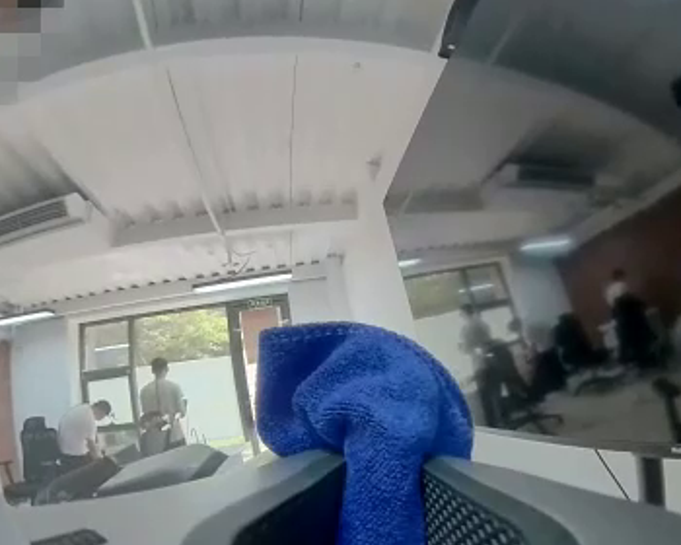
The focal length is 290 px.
Input: What depth would a depth sensor at the camera report for the surface at (242, 423)?
Output: 11.0 ft
Input: In this picture, how far from the camera is the surface at (215, 197)?
Output: 8.2 ft
Input: Given the surface at (388, 532) and the surface at (125, 382), return the one closer to the camera.
Output: The surface at (388, 532)
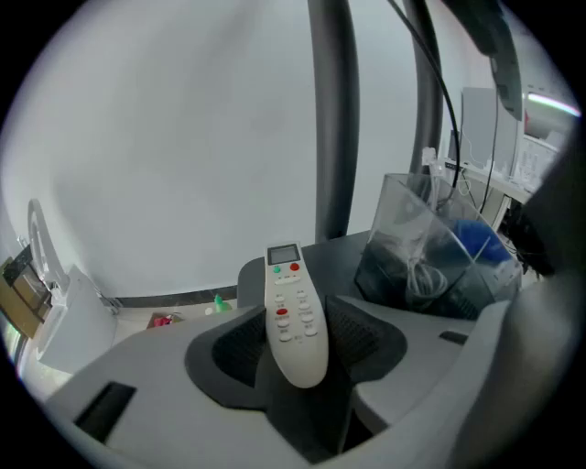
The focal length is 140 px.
Input: What depth would a depth sensor at the camera report for the remote at (295, 321)?
Output: 0.3 ft
Input: In this picture, how far from the camera is the surface at (258, 114)?
Output: 0.6 ft
